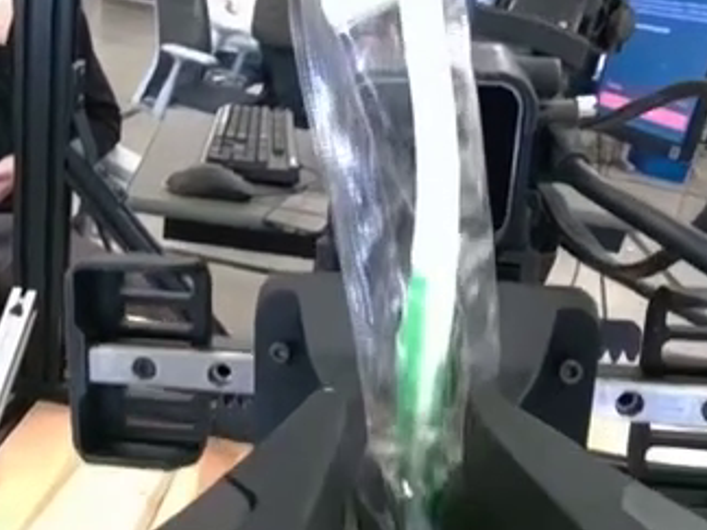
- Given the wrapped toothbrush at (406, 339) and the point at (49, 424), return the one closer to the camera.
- Should be the wrapped toothbrush at (406, 339).
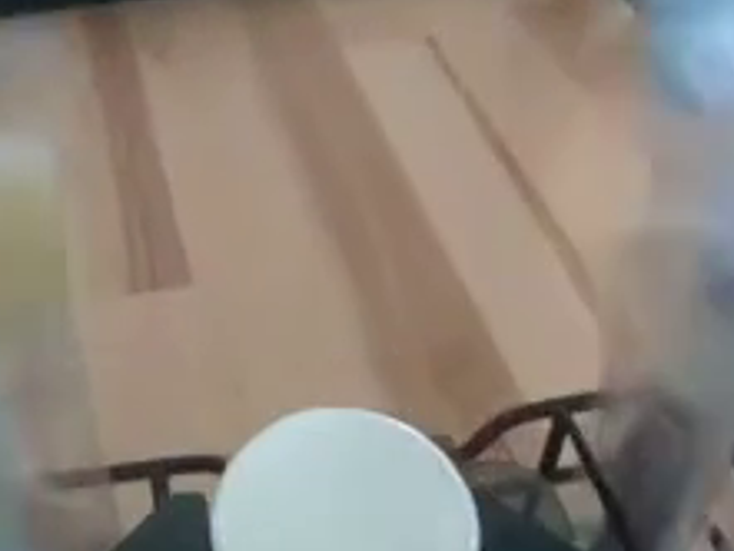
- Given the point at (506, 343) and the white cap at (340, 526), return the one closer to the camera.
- Should be the white cap at (340, 526).
